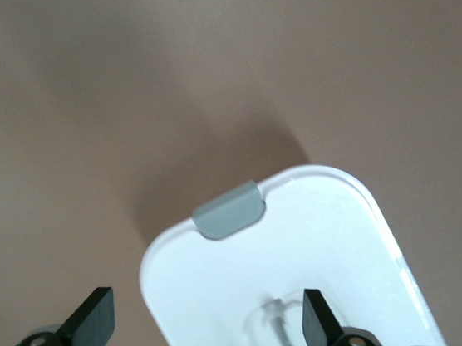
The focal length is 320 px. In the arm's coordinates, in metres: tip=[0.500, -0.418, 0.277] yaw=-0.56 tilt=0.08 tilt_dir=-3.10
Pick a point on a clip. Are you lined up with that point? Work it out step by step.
Clip: at (226, 209)
Where the gripper would land: (226, 235)
Gap right in the picture: about 0.001 m
Gap up in the picture: about 0.025 m
Picture right, in the arm's axes = (cos(yaw), sin(yaw)) = (cos(-0.56), sin(-0.56)) = (0.847, -0.531)
Picture up, in the arm's axes = (-sin(yaw), cos(yaw)) = (0.531, 0.847)
Move = gap right * picture right + gap up * picture up = 0.001 * (0.847, -0.531) + 0.025 * (0.531, 0.847) = (0.014, 0.021) m
New position = tip + move = (0.500, -0.418) + (0.014, 0.021) = (0.514, -0.397) m
Distance to move = sqrt(0.014^2 + 0.021^2) = 0.025 m
Lined up (within 0.02 m)? 0.025 >= 0.02, so no
